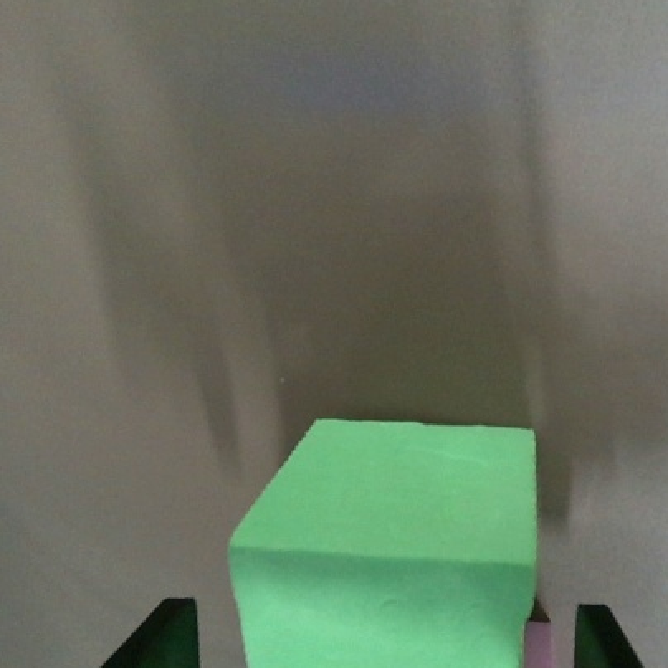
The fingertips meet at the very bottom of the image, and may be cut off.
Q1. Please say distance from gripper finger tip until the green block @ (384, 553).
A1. About 5.7 cm

